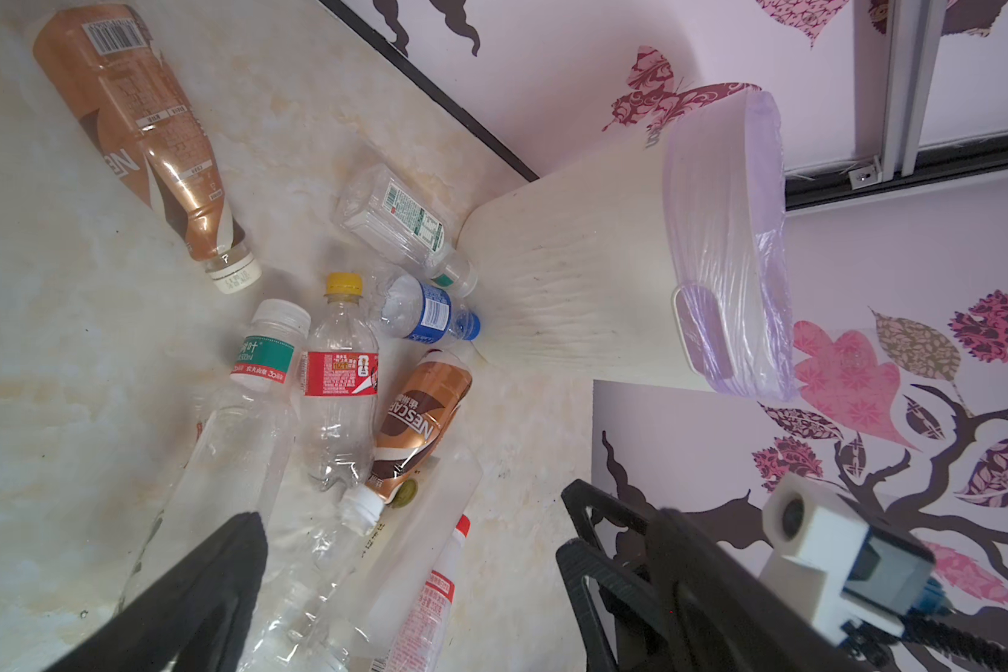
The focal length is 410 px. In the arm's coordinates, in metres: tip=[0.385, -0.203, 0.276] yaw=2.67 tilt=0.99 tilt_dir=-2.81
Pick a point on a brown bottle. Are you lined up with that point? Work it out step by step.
Brown bottle: pixel (143, 124)
Going straight down, the gripper lands at: (164, 439)
Gap right in the image ≈ -0.041 m
Gap up in the image ≈ 0.170 m
Image right, in the arm's axes = (cos(yaw), sin(yaw)) = (cos(2.67), sin(2.67)) = (-0.891, 0.454)
Image up, in the arm's axes = (-sin(yaw), cos(yaw)) = (-0.454, -0.891)
Move = gap right · image right + gap up · image up = -0.041 · (-0.891, 0.454) + 0.170 · (-0.454, -0.891) = (-0.041, -0.170) m
Goal = tip + move = (0.385, -0.203) + (-0.041, -0.170) = (0.344, -0.373) m
Distance to move = √((-0.041)² + (-0.170)²) = 0.175 m
Lined up (within 0.02 m)? 0.175 ≥ 0.02, so no
